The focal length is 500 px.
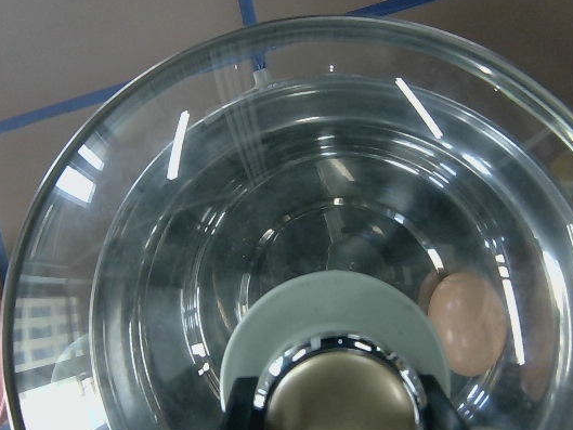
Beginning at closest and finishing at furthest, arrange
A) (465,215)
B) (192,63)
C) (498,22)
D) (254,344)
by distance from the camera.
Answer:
1. (254,344)
2. (192,63)
3. (465,215)
4. (498,22)

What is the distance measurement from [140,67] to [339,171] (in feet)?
0.640

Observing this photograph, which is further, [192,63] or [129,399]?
[129,399]

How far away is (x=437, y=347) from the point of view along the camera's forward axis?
0.507 ft

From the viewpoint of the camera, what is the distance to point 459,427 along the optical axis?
12.0 centimetres

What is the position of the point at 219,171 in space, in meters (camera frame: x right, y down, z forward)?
(-0.034, -0.022, 0.254)

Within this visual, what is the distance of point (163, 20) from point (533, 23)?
0.264 m

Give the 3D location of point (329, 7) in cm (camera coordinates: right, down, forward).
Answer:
(3.1, -14.9, 35.8)

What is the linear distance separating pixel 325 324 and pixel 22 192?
0.338m

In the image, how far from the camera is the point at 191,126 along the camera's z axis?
0.728 ft

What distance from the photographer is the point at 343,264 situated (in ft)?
0.983

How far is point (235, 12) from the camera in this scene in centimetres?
36.9

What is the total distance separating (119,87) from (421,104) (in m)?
0.255

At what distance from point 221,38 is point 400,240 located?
0.519ft

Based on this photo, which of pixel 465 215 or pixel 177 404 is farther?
pixel 465 215

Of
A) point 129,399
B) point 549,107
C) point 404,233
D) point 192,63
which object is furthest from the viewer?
point 404,233

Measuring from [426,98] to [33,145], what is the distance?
12.54 inches

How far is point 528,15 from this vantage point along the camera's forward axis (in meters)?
0.335

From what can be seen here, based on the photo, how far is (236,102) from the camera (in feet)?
0.731

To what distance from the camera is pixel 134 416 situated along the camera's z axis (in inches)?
8.83

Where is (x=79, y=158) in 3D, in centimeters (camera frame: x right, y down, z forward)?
(-8.0, -2.2, 19.6)

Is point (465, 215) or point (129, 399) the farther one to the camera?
point (465, 215)

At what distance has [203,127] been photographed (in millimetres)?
226
